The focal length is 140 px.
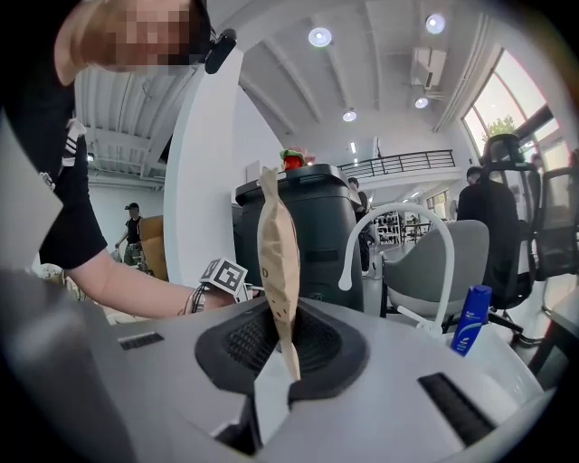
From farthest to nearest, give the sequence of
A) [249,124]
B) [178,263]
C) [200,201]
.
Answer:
[249,124], [200,201], [178,263]

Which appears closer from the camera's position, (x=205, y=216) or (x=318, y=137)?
(x=205, y=216)

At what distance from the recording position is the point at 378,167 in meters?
4.708

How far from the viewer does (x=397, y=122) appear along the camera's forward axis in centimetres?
354.0

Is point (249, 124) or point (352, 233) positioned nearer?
point (352, 233)

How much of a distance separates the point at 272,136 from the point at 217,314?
348.1 cm

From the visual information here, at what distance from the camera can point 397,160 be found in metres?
4.220

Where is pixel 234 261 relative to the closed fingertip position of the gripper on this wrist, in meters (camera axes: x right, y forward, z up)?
(-0.231, 0.468, -0.096)

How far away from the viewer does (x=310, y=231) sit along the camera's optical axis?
495 mm

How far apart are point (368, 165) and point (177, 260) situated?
658.1 cm

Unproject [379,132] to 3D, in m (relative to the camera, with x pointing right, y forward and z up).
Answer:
(3.617, 4.162, 3.814)

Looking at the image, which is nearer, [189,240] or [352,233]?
[352,233]

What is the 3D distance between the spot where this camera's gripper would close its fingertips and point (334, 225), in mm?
410

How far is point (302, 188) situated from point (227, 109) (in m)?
0.622

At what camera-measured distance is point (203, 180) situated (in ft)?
1.534

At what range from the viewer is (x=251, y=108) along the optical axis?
2.219 m

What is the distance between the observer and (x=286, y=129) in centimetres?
508.3

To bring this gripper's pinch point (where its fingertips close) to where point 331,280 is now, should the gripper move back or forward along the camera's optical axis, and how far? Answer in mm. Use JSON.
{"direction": "forward", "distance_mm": 357}

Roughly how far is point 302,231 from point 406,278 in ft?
1.434

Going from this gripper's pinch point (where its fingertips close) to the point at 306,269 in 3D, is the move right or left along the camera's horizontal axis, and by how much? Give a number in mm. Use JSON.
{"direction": "right", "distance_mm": 73}

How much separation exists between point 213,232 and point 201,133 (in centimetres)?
42.7

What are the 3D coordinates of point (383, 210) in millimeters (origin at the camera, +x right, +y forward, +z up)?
(175, 222, 33)

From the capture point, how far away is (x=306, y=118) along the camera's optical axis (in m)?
4.547

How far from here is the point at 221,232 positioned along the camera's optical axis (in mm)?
531

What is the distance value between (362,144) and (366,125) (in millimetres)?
834

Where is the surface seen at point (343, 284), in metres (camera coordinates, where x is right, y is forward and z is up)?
(0.123, 0.281, -0.126)

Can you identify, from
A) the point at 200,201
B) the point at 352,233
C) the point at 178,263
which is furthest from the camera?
the point at 200,201
